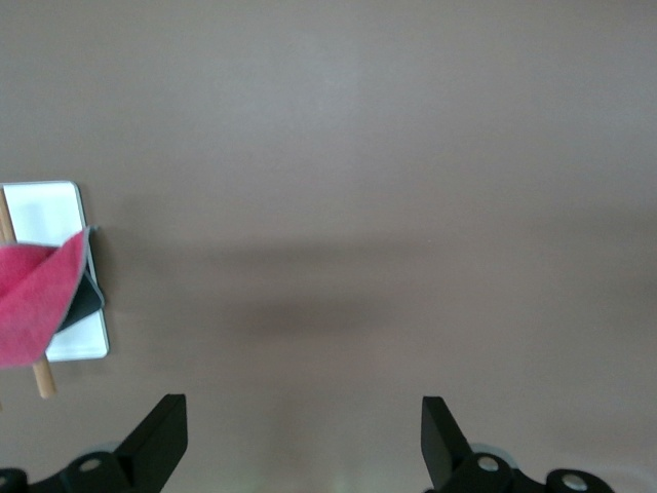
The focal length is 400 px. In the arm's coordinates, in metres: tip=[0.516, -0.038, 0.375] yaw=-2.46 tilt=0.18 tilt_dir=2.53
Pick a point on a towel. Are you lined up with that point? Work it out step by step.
Towel: at (30, 303)
Where the gripper would land: (308, 224)
Error right in the picture ≈ -0.306 m
Error up in the picture ≈ -0.056 m
Picture right, in the arm's axes = (cos(yaw), sin(yaw)) = (cos(-2.46), sin(-2.46)) = (-0.777, -0.630)
Picture up, in the arm's axes = (-sin(yaw), cos(yaw)) = (0.630, -0.777)
Move = error right * picture right + error up * picture up = -0.306 * (-0.777, -0.630) + (-0.056) * (0.630, -0.777) = (0.202, 0.236) m
Goal = tip + move = (0.516, -0.038) + (0.202, 0.236) = (0.718, 0.198) m
Length of the move = sqrt(0.202^2 + 0.236^2) = 0.311 m
Lined up (within 0.02 m)? 0.311 >= 0.02, so no
